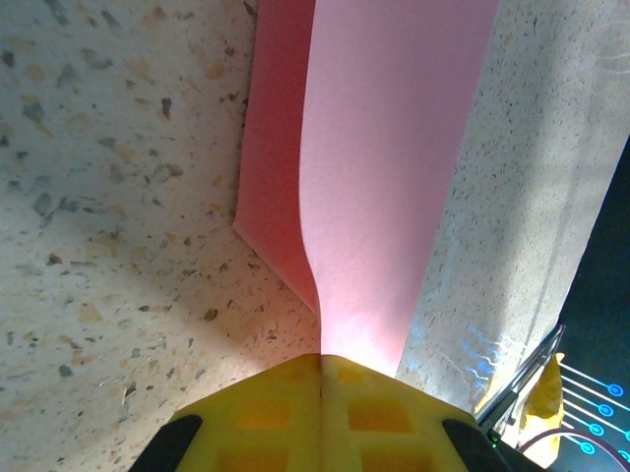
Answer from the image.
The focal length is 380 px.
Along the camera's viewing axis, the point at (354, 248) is 4.7 inches out.
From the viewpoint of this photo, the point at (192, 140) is 2.9 inches away.
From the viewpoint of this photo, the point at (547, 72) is 7.8 inches away.
